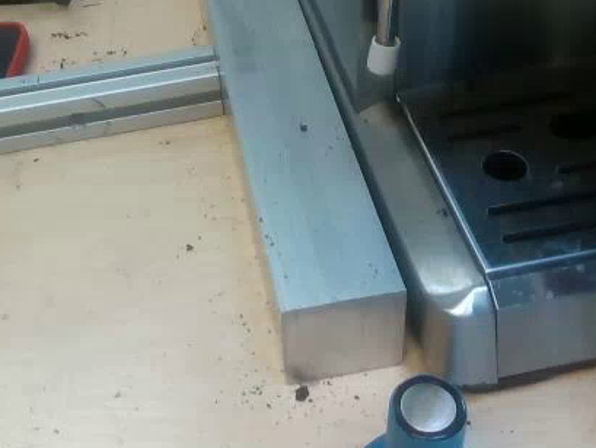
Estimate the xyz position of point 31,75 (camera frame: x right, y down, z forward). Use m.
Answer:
(-0.163, -0.091, 0.534)

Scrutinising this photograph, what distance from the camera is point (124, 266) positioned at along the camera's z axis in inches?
16.88

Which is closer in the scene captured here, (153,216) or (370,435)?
(370,435)

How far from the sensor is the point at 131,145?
19.21 inches

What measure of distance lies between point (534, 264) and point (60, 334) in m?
0.210

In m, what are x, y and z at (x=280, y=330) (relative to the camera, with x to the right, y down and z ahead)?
(-0.007, 0.043, 0.357)

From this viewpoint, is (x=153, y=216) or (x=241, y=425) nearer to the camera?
(x=241, y=425)

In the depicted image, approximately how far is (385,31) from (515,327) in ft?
0.441

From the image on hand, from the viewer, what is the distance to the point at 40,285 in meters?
0.423

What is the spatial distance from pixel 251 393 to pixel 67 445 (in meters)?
0.079

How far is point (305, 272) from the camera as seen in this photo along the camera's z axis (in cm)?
35.8

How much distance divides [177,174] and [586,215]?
0.213m

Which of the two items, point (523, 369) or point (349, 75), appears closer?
point (523, 369)

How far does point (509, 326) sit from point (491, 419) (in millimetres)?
47

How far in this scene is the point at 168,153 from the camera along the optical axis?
482 millimetres

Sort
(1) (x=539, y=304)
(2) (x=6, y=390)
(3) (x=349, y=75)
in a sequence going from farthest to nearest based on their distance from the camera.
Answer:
(3) (x=349, y=75), (2) (x=6, y=390), (1) (x=539, y=304)

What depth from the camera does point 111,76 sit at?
1.611ft

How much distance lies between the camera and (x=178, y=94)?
48.2 cm

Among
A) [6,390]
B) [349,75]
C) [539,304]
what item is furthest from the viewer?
[349,75]

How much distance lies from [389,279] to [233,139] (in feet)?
0.434

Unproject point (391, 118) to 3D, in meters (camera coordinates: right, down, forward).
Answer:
(0.042, -0.048, 0.403)

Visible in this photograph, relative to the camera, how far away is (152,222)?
44.8 cm

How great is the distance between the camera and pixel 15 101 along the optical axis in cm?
48.1
